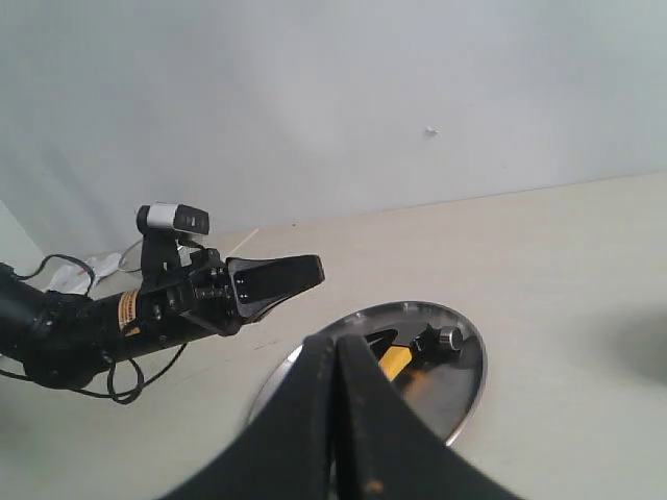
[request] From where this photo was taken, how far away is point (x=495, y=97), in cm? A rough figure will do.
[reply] 72 cm
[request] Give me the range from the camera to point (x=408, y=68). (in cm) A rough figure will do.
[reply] 76 cm
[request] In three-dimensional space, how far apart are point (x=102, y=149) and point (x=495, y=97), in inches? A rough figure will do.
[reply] 37 in
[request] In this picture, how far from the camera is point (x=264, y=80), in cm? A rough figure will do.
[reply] 91 cm
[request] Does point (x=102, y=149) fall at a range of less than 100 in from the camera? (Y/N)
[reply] Y
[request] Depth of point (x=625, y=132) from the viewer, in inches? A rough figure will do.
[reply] 26 in
